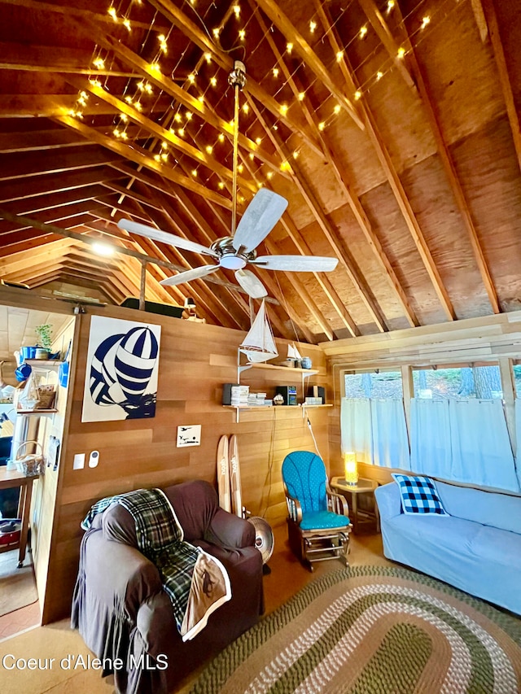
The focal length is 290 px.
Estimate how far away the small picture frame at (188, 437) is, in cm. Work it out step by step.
Endpoints: (176, 436), (201, 436)
Real span ≈ 27.9 cm
Span in the image = 201 - 176 = 25 px
Depth = focal length × real span / span in the image = 290 × 27.9 / 25 = 323.6 cm
